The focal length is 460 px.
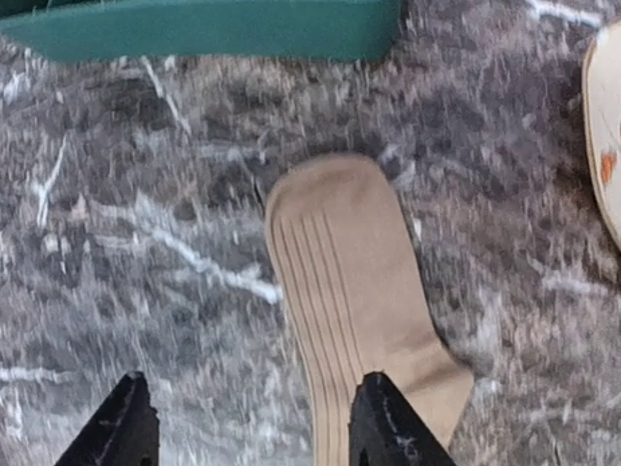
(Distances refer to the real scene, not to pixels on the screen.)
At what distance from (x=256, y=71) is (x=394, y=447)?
308mm

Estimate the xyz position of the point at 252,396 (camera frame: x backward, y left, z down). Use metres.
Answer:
(-0.264, 0.033, 0.099)

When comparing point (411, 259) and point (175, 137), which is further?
point (175, 137)

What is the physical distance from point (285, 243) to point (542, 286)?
0.163 meters

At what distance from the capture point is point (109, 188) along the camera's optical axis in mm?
323

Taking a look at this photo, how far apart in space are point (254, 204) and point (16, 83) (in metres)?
0.303

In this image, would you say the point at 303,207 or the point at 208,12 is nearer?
the point at 208,12

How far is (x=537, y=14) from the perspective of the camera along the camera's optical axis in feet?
1.010

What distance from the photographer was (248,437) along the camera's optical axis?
0.844 ft

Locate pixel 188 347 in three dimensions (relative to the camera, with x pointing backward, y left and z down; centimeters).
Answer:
(-27.9, 7.7, 7.3)

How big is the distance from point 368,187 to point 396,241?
3.9cm

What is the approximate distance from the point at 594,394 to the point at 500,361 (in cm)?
6.7

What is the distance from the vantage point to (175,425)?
0.871 feet

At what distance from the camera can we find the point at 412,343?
0.259 m

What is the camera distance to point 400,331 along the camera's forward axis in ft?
0.860

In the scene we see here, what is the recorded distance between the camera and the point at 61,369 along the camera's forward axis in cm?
28.8

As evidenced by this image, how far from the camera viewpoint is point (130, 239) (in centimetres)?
30.8

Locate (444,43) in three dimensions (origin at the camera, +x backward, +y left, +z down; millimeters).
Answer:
(-312, -102, -138)

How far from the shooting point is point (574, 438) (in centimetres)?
22.5

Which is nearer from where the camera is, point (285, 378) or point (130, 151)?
point (285, 378)

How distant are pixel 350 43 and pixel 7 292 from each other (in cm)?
32.4
